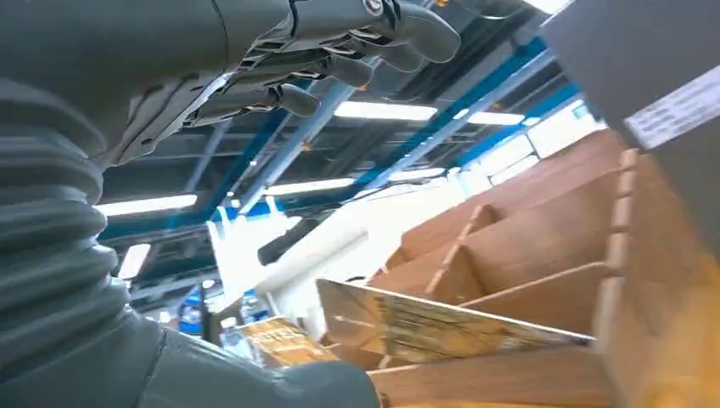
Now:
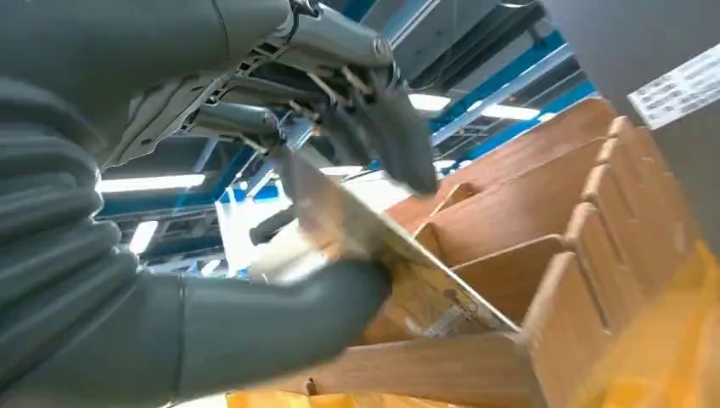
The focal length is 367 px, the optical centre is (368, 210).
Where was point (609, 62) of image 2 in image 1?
[607, 91]
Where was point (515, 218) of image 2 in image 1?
[543, 238]
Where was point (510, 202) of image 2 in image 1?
[537, 225]
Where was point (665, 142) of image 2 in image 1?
[663, 159]
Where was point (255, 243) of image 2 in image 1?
[263, 263]
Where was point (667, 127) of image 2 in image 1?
[664, 145]
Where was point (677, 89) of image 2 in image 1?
[669, 113]
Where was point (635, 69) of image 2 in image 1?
[631, 96]
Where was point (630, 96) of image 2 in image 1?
[626, 120]
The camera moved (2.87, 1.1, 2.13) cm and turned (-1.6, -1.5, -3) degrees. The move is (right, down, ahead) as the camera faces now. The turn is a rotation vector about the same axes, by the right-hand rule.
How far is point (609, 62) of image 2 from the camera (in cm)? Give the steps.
In image 1: (607, 91)
Lens distortion: small
Corrected for the turn = (607, 91) rotated by (1.6, 1.5, 3) degrees = (630, 91)
Shift in y = 91 - 62 = 29 px
Pixels from centre = 91 - 210 = -119 px
Depth = (focal length × move down - pixels from centre × move ahead) / shift = (367 × 1.1 - (-119) × 2.13) / 29 = (403.7 - (-253.47)) / 29 = 657.17 / 29 = 22.7 cm
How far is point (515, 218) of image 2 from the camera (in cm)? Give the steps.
In image 1: (543, 238)
Lens distortion: small
Corrected for the turn = (543, 238) rotated by (1.6, 1.5, 3) degrees = (553, 237)
Shift in x = 553 - 515 = 38 px
Pixels from centre = 553 - 368 = 185 px
Depth = (focal length × move right - pixels from centre × move ahead) / shift = (367 × 2.87 - 185 × 2.13) / 38 = (1053.29 - 394.05) / 38 = 659.24 / 38 = 17.3 cm
